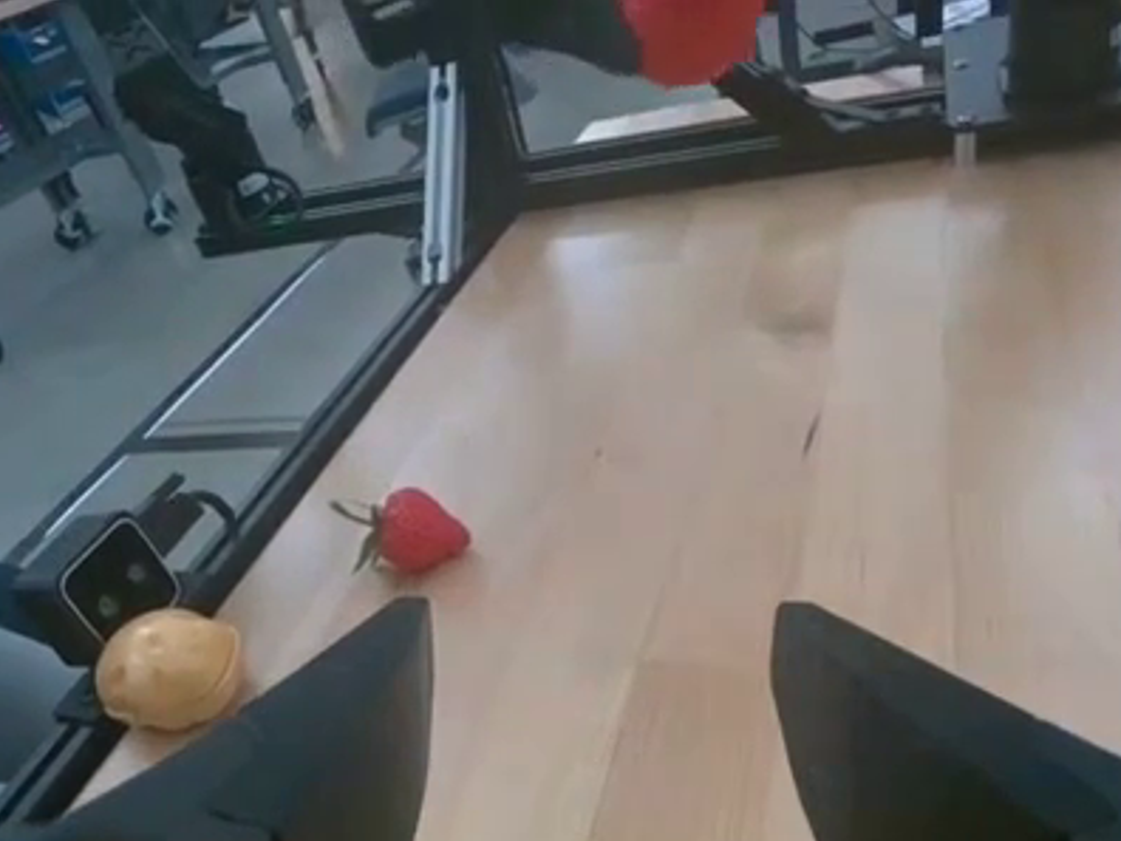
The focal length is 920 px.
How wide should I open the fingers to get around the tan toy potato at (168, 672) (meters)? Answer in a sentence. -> The tan toy potato at (168, 672) has a width of 0.052 meters.
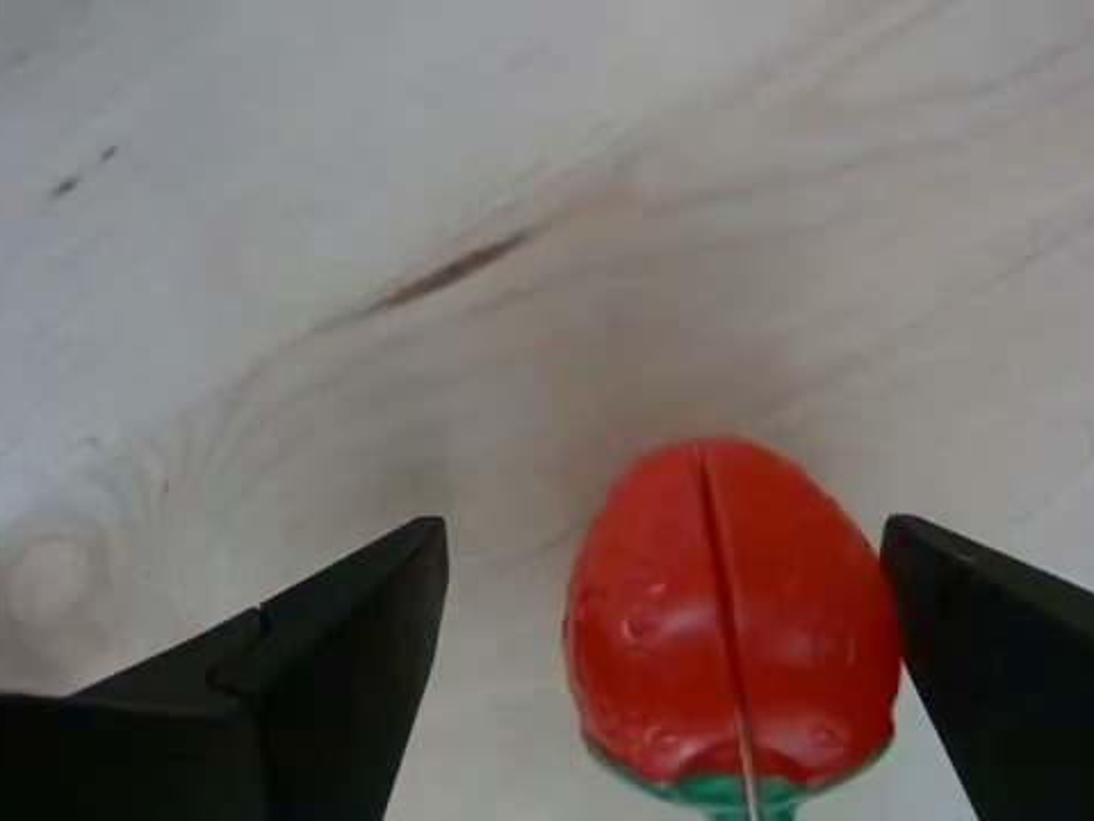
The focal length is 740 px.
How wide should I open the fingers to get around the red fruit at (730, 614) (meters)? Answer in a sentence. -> The red fruit at (730, 614) has a width of 0.037 meters.
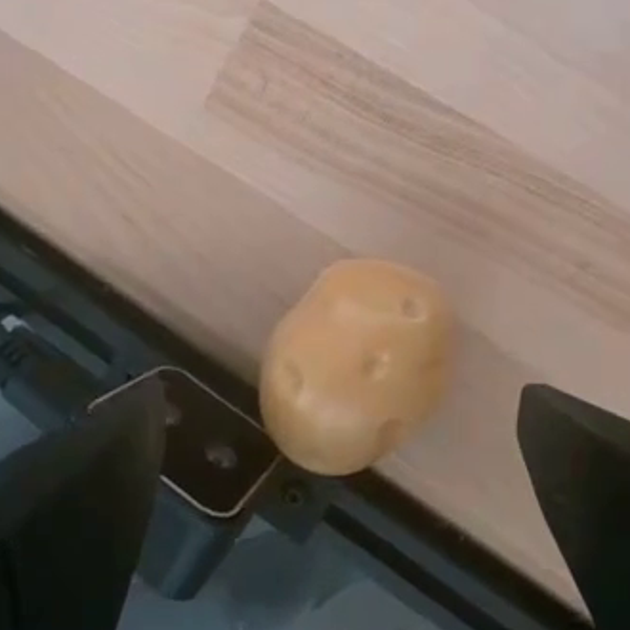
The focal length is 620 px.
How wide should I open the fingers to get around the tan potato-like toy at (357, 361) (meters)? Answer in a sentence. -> The tan potato-like toy at (357, 361) has a width of 0.056 meters.
